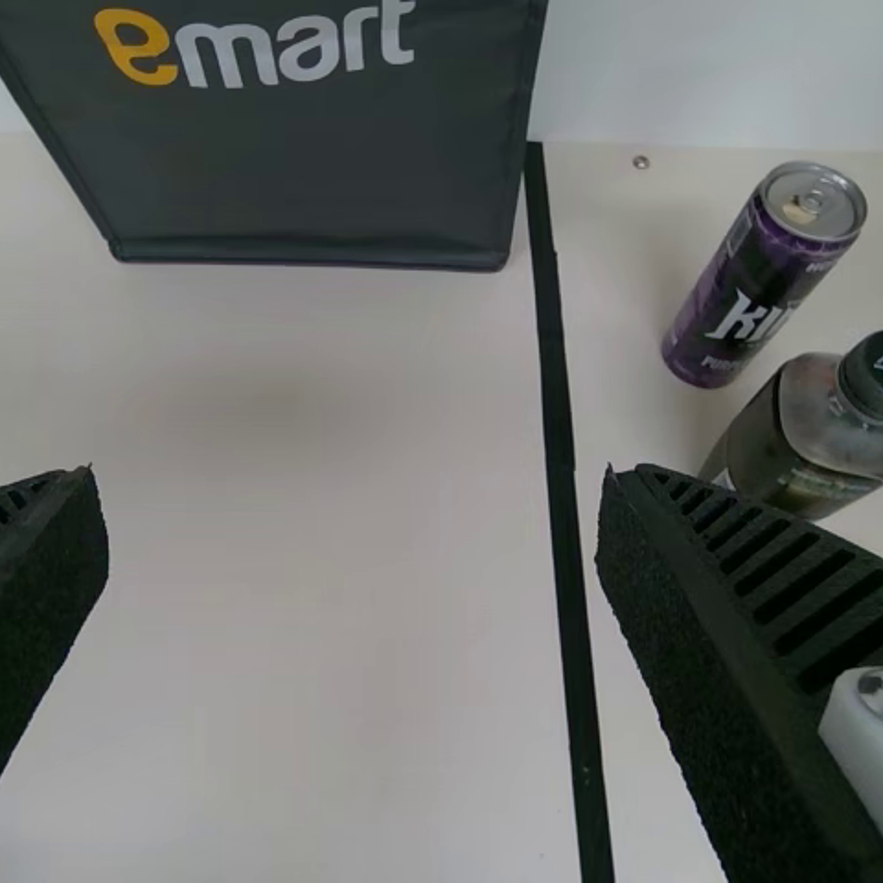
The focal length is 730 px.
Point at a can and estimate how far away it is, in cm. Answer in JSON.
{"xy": [762, 276], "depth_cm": 39.3}
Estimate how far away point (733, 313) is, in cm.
42.6
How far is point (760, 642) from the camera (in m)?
0.075
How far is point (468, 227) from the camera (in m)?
0.494
